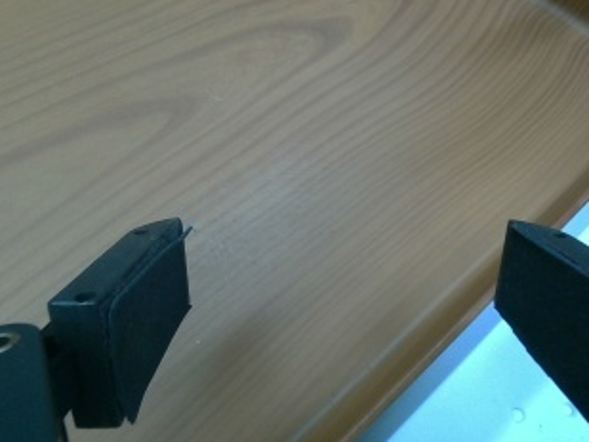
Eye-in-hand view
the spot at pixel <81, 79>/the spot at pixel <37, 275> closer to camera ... The spot at pixel <37, 275>.
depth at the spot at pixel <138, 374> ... 7.3 cm.
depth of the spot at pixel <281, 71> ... 16.4 cm.
